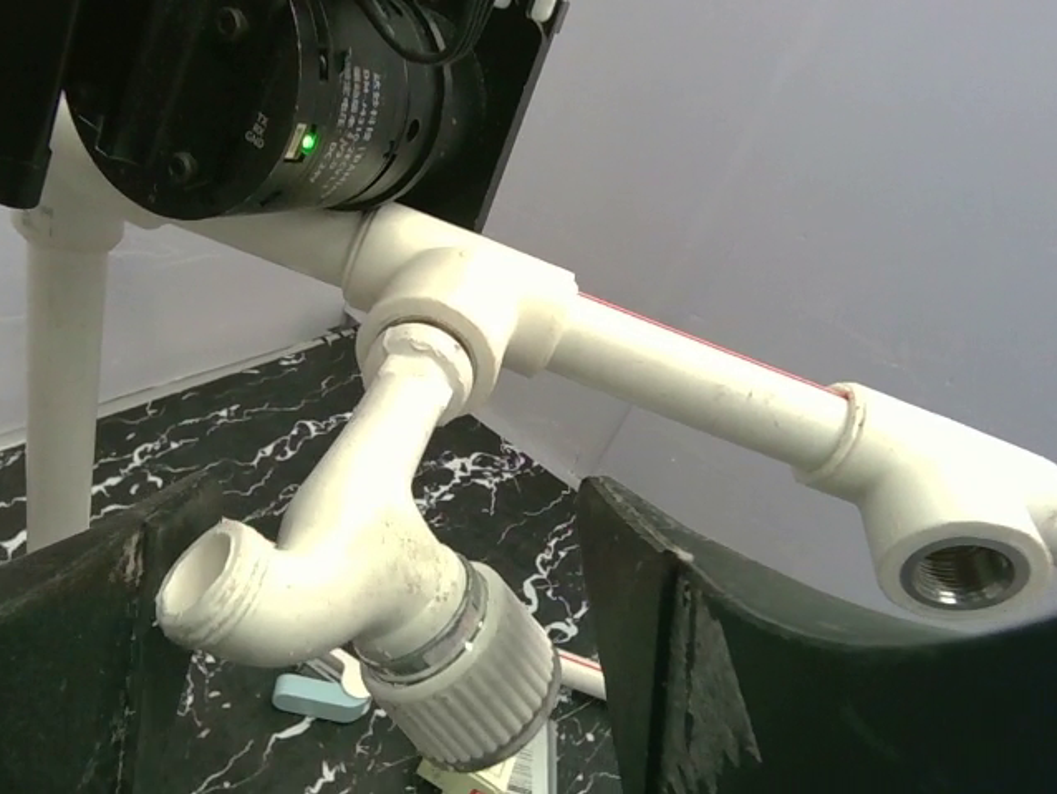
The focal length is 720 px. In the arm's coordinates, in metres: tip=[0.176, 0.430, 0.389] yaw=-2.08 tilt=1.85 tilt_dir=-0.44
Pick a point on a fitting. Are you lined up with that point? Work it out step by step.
Fitting: at (958, 496)
Going straight down, the gripper lands at: (397, 490)
Error right in the image ≈ 0.143 m
Error up in the image ≈ 0.021 m
Image right, in the arm's axes = (cos(yaw), sin(yaw)) = (cos(-2.08), sin(-2.08)) = (-0.487, -0.873)
Image up, in the arm's axes = (-sin(yaw), cos(yaw)) = (0.873, -0.487)
Move = error right × image right + error up × image up = 0.143 × (-0.487, -0.873) + 0.021 × (0.873, -0.487) = (-0.051, -0.135) m
Target = tip + move = (0.176, 0.430) + (-0.051, -0.135) = (0.125, 0.295) m
Length of the move = √((-0.051)² + (-0.135)²) = 0.144 m
Lined up (within 0.02 m)? 0.144 ≥ 0.02, so no
